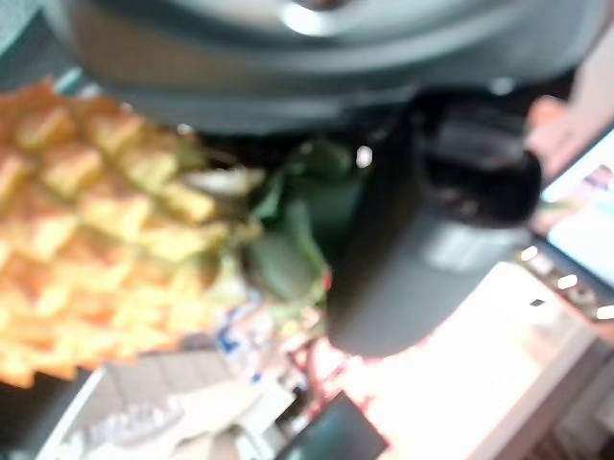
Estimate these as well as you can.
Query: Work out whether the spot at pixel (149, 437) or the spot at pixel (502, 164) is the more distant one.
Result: Farther: the spot at pixel (149, 437)
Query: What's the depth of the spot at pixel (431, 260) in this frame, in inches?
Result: Depth: 2.0 in.
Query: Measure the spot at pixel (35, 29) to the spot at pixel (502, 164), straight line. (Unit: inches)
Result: That's roughly 14.6 in.
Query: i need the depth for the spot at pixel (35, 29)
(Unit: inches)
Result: Maybe 9.3 in.
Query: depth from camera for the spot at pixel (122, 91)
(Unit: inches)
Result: 2.2 in or so.
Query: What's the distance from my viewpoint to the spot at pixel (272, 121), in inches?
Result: Somewhere near 2.4 in.
